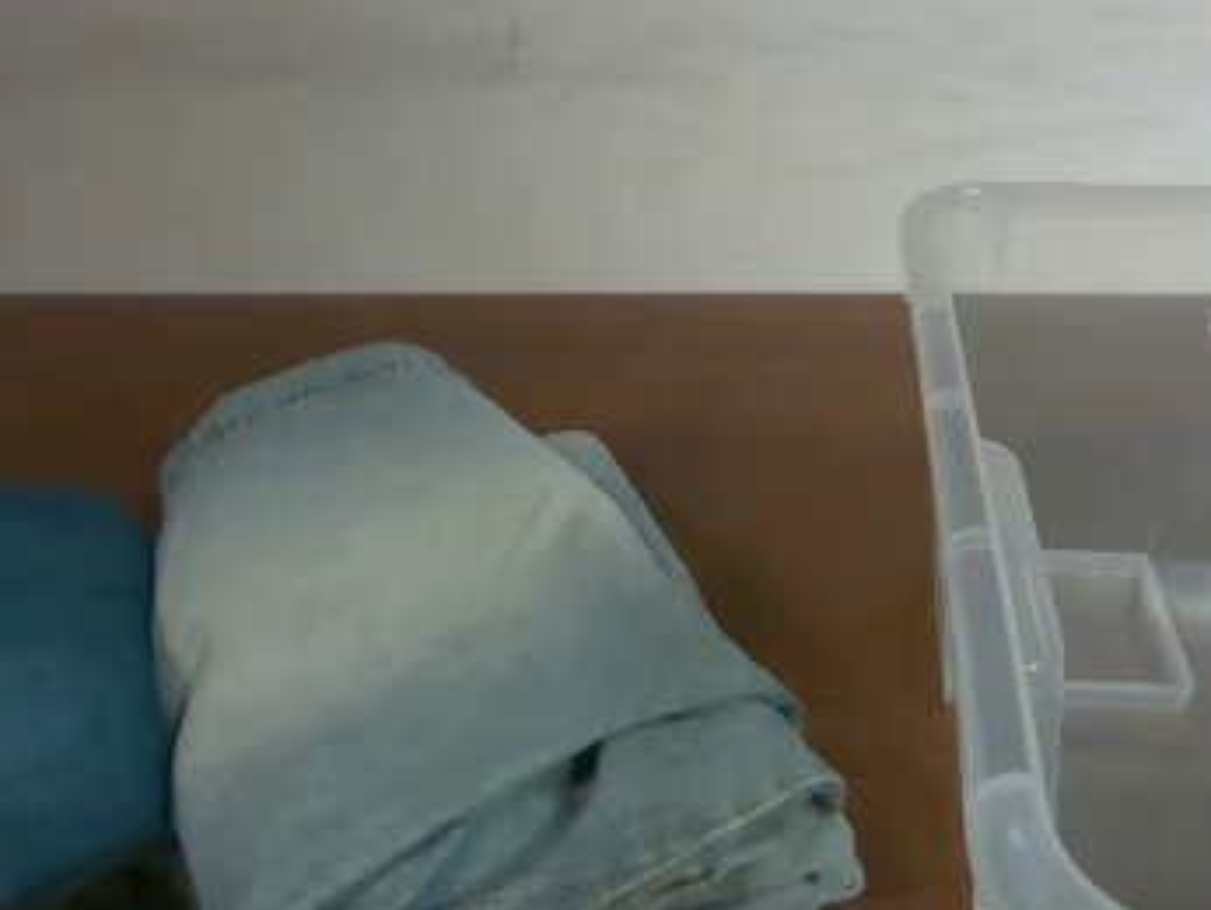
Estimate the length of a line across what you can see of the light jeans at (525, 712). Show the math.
True span ~ 14.9 cm
Opposite edges: (176, 762), (768, 678)
Apparent span = sqrt((768 - 176)**2 + (762 - 678)**2) = 598 px
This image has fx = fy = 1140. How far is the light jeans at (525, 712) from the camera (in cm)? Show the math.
Depth = focal length * true span / apparent span = 1140 * 14.9 / 598 = 28.4 cm
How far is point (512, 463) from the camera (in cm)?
36.5
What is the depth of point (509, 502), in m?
0.350
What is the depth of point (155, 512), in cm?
44.8
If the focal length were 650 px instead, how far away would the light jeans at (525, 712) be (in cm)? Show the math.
Depth = focal length * true span / apparent span = 650 * 14.9 / 598 = 16.2 cm
